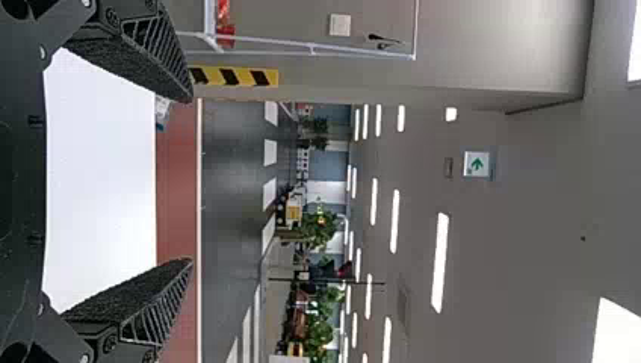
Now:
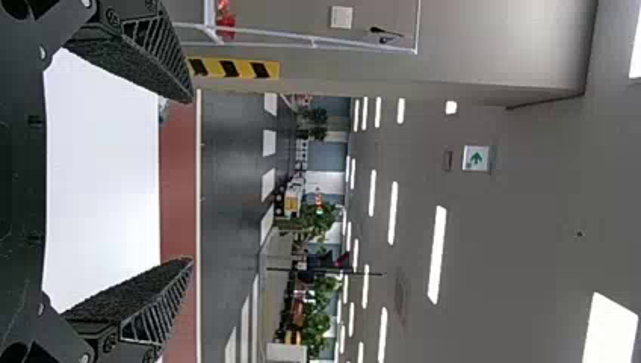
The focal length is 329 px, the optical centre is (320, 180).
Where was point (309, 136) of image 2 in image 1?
[310, 146]
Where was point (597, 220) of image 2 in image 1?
[601, 223]
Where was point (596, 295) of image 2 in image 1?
[603, 300]
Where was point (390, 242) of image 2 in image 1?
[392, 250]
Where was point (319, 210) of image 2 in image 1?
[321, 220]
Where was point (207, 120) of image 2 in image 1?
[208, 129]
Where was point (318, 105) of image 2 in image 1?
[318, 114]
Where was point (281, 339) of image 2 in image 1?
[284, 351]
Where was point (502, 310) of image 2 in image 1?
[507, 318]
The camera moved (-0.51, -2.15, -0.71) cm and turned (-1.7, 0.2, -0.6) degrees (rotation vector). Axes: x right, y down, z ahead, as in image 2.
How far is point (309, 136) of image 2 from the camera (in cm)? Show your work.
Match in image 1: (310, 146)
Lens distortion: small
Corrected for the turn = (310, 146) rotated by (1.7, -0.2, 0.6) degrees = (309, 136)
Parallax in x = 309 - 309 = 0 px, too small to triangulate
Estimated depth ≈ 1339.2 cm
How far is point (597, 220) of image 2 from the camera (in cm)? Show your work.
Match in image 1: (601, 223)
Lens distortion: small
Corrected for the turn = (601, 223) rotated by (1.7, -0.2, 0.6) degrees = (598, 216)
Parallax in y = 216 - 220 = -4 px, too small to triangulate
Estimated depth ≈ 187.3 cm
